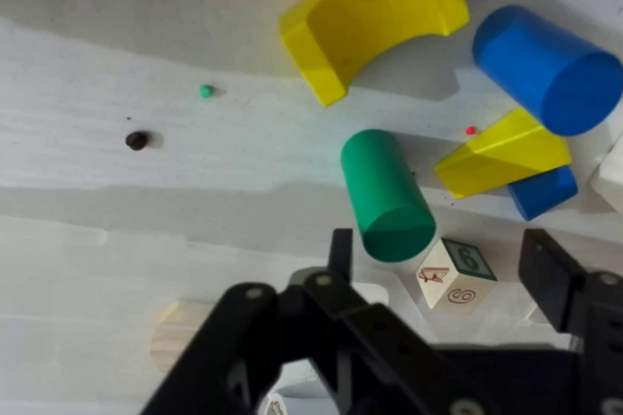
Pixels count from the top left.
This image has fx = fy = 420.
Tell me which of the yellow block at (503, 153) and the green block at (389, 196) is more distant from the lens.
the yellow block
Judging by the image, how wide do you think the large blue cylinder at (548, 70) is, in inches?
1.1 inches
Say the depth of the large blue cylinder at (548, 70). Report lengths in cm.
13.6 centimetres
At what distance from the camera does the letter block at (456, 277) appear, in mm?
226 millimetres
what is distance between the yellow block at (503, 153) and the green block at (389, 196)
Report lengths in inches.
3.0 inches
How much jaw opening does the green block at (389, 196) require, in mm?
27 millimetres
